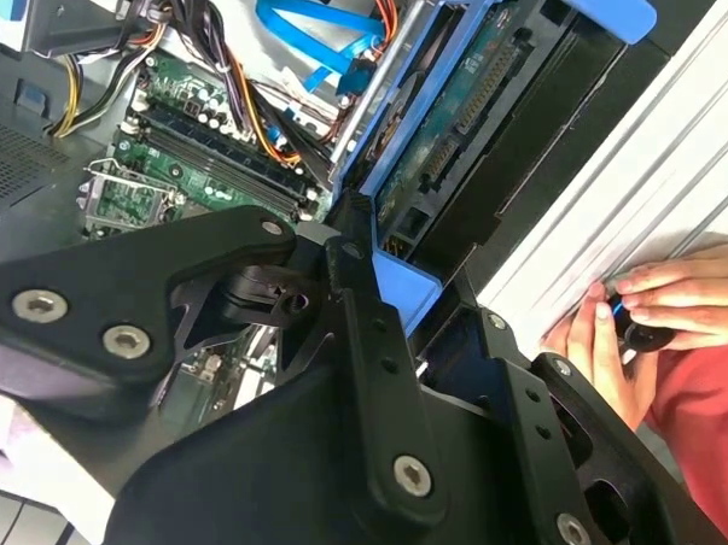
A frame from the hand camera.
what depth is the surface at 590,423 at It's 10.4 cm away.
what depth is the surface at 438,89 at It's 13.3 cm away.
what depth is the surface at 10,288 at It's 6.4 cm away.
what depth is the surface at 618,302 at It's 44.0 cm away.
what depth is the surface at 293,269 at It's 11.3 cm away.
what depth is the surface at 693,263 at It's 40.6 cm away.
